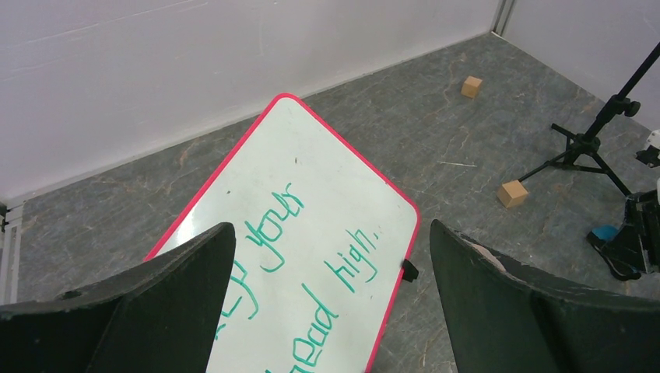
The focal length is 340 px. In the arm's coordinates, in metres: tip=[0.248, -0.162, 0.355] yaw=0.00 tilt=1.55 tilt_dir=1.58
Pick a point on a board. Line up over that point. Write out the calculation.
Board: pixel (328, 172)
Going straight down, the gripper lands: below the picture
Error right in the picture ≈ -0.019 m
Error up in the picture ≈ 0.211 m
Picture right, in the arm's axes = (cos(yaw), sin(yaw)) = (cos(0.00), sin(0.00)) = (1.000, 0.000)
Picture up, in the arm's axes = (-sin(yaw), cos(yaw)) = (0.000, 1.000)
Move = error right * picture right + error up * picture up = -0.019 * (1.000, 0.000) + 0.211 * (0.000, 1.000) = (-0.019, 0.211) m
New position = tip + move = (0.248, -0.162) + (-0.019, 0.211) = (0.229, 0.049) m
Length of the move = sqrt((-0.019)^2 + 0.211^2) = 0.212 m
Lined up before moving (within 0.02 m)? 0.212 >= 0.02, so no
